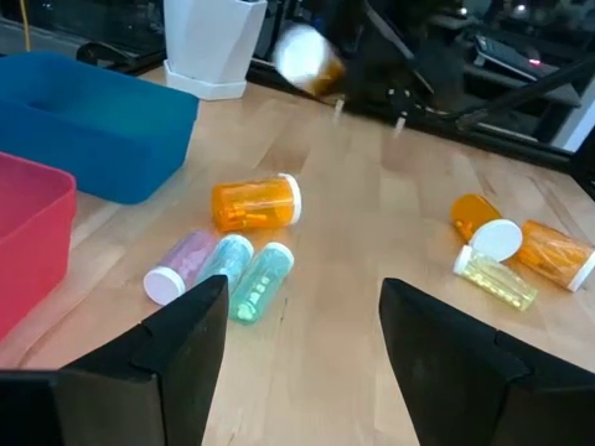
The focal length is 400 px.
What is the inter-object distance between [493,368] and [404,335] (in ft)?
0.095

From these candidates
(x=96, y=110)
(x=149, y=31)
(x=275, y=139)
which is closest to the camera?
(x=96, y=110)

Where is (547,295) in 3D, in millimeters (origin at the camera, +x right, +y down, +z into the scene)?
(231, 67, 386)

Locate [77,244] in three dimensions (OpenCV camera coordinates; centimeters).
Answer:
(-16.3, 1.6, 28.5)

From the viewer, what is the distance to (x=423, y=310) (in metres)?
0.084

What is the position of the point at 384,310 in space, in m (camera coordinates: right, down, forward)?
(0.022, 0.022, 0.102)

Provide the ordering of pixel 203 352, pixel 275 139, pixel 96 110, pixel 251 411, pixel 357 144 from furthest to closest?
pixel 357 144, pixel 275 139, pixel 96 110, pixel 251 411, pixel 203 352

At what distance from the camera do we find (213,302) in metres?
0.085

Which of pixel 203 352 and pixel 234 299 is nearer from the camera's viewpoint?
pixel 203 352

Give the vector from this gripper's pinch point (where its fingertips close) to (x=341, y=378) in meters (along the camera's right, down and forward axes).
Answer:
(0.025, 0.076, 0.140)

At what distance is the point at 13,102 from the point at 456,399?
0.360 meters

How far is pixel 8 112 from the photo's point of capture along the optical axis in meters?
0.302

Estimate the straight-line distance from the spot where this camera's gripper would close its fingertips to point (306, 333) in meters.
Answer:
0.172

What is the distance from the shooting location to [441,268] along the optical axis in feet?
1.244

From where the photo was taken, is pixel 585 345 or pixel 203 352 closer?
pixel 203 352

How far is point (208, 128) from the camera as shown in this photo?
515mm

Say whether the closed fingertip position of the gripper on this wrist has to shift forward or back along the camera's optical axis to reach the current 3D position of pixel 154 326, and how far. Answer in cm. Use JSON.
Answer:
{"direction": "back", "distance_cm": 3.7}

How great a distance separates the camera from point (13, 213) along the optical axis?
0.839 ft

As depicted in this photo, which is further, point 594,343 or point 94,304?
point 594,343

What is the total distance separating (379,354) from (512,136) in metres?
0.619

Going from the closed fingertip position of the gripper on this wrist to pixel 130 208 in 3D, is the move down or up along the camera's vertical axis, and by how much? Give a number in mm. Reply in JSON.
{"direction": "up", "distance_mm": 33}

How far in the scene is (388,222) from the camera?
0.425 meters

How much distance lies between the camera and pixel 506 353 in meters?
0.066

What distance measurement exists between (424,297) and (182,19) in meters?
0.569

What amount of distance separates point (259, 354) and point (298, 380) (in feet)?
0.093

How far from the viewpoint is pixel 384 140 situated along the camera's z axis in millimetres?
635

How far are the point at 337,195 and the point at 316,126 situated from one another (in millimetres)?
200
